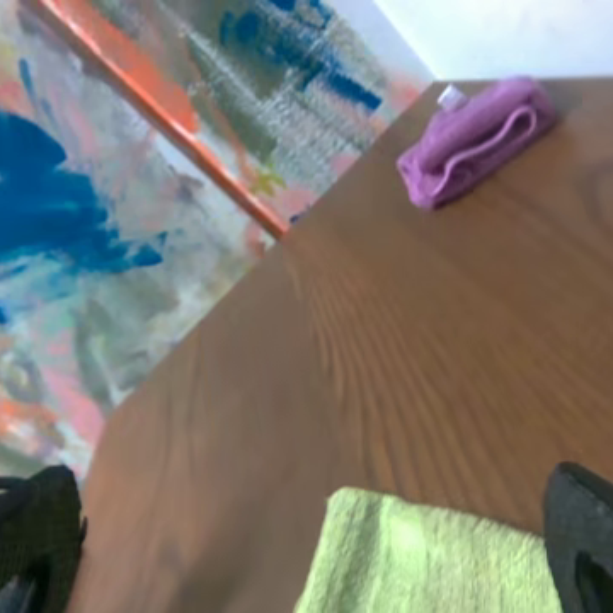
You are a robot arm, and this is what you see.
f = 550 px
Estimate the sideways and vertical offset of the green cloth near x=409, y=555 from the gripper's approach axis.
Right by 5.4 cm, then down by 16.7 cm
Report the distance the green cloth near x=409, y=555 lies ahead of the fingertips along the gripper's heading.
Approximately 13.5 cm
